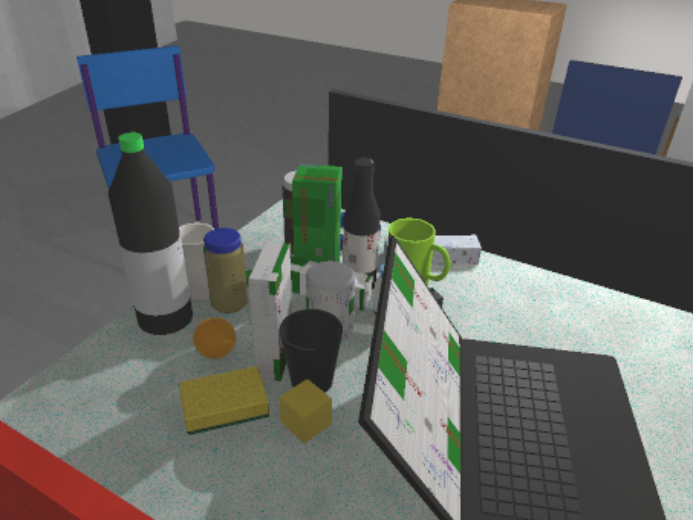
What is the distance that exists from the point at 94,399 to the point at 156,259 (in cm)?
21.4

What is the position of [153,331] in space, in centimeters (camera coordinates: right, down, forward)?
(-30.3, 11.2, 93.3)

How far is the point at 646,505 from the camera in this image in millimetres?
698

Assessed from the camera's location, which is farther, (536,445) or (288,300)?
(288,300)

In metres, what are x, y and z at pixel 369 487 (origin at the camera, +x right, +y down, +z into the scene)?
(0.027, 0.274, 0.719)

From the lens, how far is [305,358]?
785 millimetres

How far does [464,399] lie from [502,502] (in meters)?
0.16

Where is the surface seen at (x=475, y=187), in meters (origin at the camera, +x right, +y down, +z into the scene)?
(0.276, -0.156, 1.313)

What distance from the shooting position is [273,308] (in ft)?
2.58

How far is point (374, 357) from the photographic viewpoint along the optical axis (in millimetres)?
642

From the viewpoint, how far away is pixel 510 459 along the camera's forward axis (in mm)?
745

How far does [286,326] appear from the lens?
827mm

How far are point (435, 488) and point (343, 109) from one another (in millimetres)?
953

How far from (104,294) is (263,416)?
6.396 ft

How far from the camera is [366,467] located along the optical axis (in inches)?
29.25

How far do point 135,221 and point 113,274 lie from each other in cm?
197.0

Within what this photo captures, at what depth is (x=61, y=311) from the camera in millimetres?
2420

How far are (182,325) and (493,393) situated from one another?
484 mm

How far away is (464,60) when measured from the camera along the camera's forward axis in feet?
7.28
